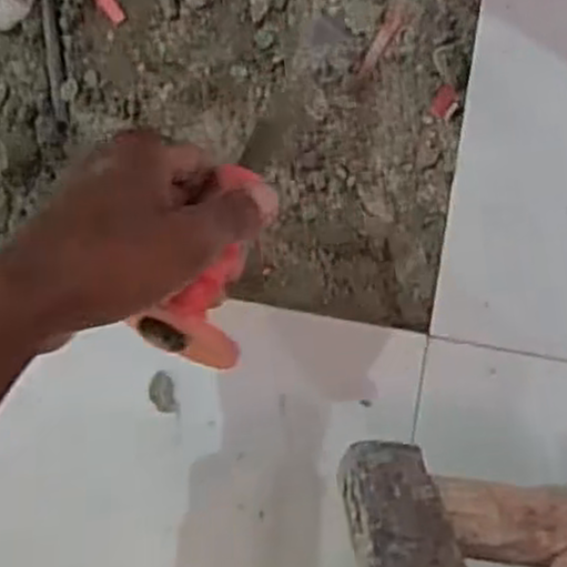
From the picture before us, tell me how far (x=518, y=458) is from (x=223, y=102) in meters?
0.279

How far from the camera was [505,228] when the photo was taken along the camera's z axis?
48.6 centimetres

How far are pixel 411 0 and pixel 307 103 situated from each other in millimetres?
90

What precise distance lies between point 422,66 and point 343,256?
0.128 meters

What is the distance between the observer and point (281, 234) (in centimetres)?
53.8

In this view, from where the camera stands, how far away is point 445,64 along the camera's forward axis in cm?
49.3

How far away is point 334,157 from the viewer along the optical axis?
526 millimetres

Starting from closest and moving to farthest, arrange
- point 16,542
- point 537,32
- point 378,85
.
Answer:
point 537,32
point 378,85
point 16,542

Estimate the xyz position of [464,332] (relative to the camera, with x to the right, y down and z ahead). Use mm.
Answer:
(106, 27, 498)

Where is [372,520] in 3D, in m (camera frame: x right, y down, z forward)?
(0.033, 0.086, 0.322)

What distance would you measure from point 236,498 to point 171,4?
0.313m

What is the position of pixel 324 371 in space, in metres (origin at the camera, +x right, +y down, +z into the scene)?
(0.025, 0.052, 0.521)

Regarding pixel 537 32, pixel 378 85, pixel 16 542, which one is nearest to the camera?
pixel 537 32

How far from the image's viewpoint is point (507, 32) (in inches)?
18.58

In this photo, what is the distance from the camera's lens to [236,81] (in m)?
0.529

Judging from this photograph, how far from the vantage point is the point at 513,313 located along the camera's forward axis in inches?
19.38

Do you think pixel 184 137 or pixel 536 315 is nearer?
pixel 536 315

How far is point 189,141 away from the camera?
1.774 feet

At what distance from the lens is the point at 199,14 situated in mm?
526

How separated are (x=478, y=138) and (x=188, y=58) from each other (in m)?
0.191

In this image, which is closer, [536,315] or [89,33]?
[536,315]

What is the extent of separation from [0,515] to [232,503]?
0.498 feet
